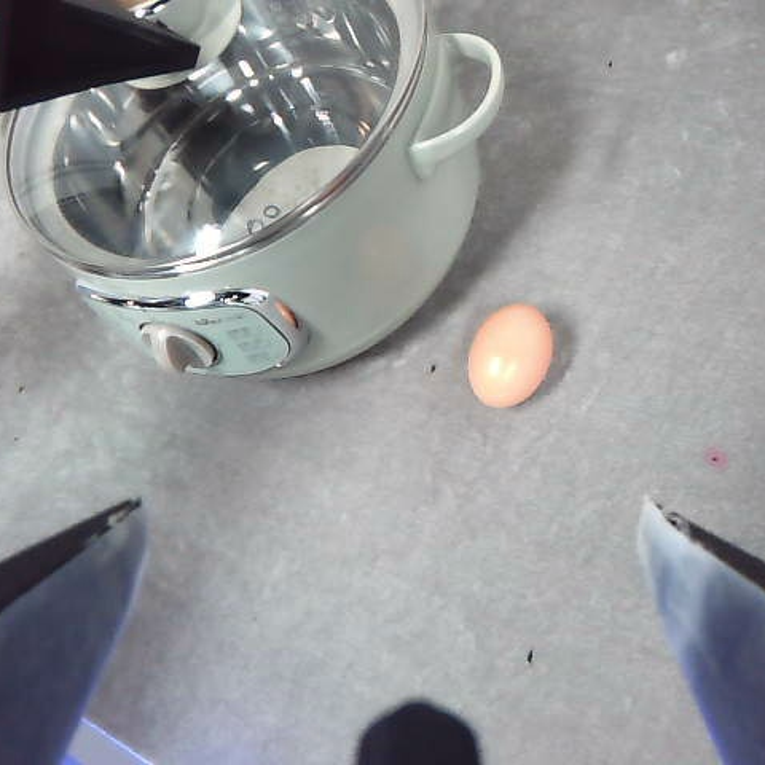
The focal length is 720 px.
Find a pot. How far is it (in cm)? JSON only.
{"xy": [349, 241], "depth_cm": 33.8}
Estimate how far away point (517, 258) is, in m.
0.432
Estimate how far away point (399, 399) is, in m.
0.419
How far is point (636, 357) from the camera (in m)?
0.387
